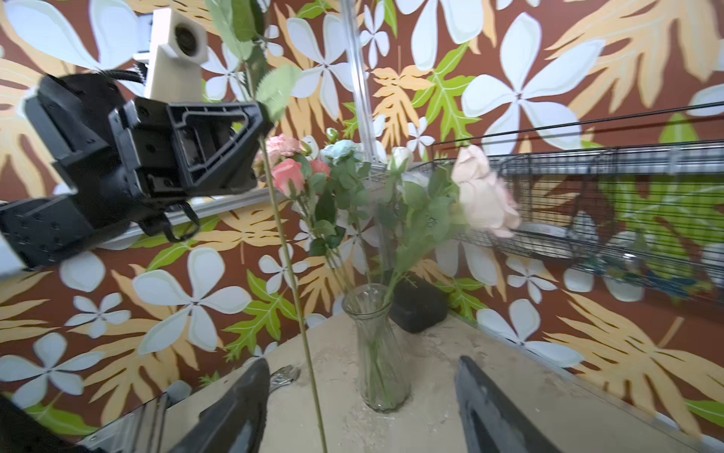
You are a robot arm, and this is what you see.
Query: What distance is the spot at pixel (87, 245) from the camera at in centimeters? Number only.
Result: 24.7
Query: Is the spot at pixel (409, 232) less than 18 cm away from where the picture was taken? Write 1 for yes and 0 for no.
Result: 0
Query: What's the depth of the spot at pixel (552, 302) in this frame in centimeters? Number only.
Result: 51.1
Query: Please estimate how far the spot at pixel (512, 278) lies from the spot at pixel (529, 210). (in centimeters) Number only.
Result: 16.0
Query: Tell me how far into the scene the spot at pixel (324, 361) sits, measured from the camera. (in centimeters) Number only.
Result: 64.5
